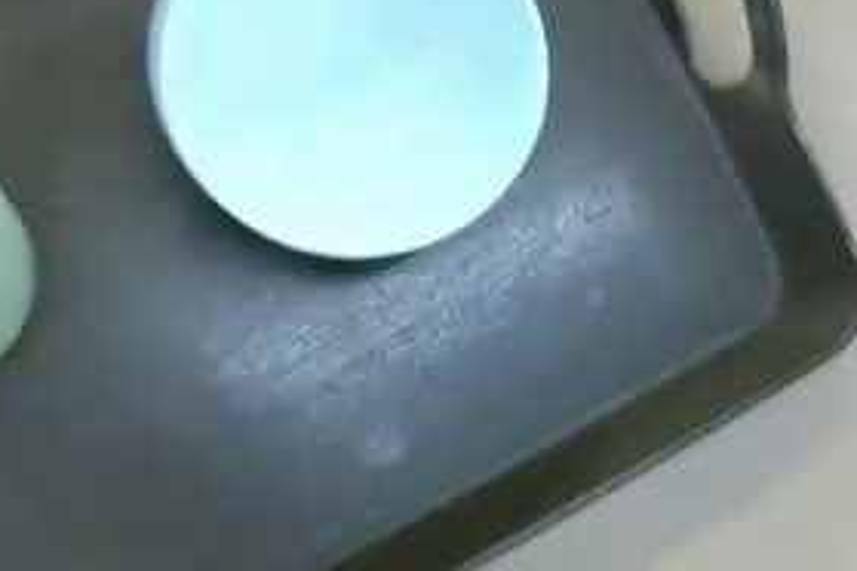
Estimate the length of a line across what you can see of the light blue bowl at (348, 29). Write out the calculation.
True size ~ 11.4 cm
Edges: (152, 62), (545, 62)
Size in the image = 545 - 152 = 393 px
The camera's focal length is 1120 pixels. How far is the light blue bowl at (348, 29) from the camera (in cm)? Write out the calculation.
Depth = focal length * true size / size in the image = 1120 * 11.4 / 393 = 32.5 cm
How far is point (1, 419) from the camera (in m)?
0.322
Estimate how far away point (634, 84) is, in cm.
39.0
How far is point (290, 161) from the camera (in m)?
0.303
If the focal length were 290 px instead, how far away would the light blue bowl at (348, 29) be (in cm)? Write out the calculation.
Depth = focal length * true size / size in the image = 290 * 11.4 / 393 = 8.4 cm
